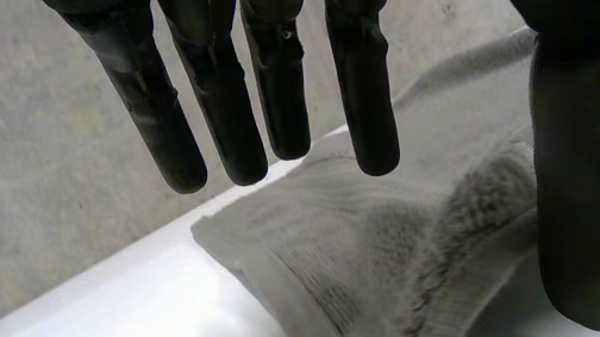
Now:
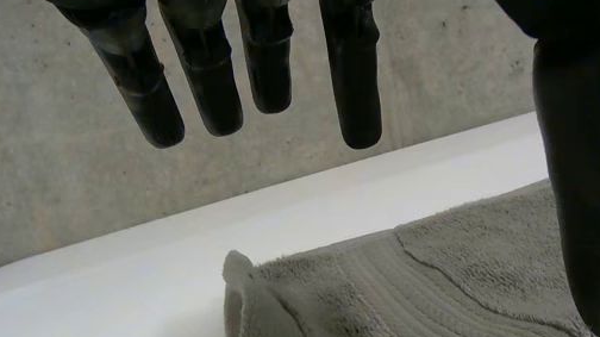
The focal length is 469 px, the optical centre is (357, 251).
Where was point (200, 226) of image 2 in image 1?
[176, 238]
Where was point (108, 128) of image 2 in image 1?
[52, 162]
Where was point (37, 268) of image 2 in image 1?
[14, 324]
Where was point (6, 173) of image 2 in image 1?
out of view
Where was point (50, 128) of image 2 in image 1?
out of view
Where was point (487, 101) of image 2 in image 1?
[428, 52]
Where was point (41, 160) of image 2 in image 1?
out of view
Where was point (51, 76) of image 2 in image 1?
out of view
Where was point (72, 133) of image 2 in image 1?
[14, 177]
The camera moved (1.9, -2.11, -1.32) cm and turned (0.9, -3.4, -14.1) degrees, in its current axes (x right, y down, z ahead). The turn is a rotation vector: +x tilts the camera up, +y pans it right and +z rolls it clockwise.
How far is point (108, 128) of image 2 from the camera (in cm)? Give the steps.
Same point in image 1: (52, 162)
Lens distortion: small
Corrected for the turn = (52, 162) rotated by (-0.9, 3.4, 14.1) degrees = (119, 107)
Parallax in y = 107 - 128 = -21 px
Pixels from centre = 107 - 251 = -144 px
Depth = (focal length · move down - pixels from centre · move ahead) / parallax = (469 · (-2.11) - (-144) · (-1.32)) / (-21) = (-989.59 - 190.08) / (-21) = -1179.67 / (-21) = 56.2 cm
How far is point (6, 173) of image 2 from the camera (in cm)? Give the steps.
Same point in image 1: out of view, so can't triangulate
Depth by eye ≈ 53.7 cm
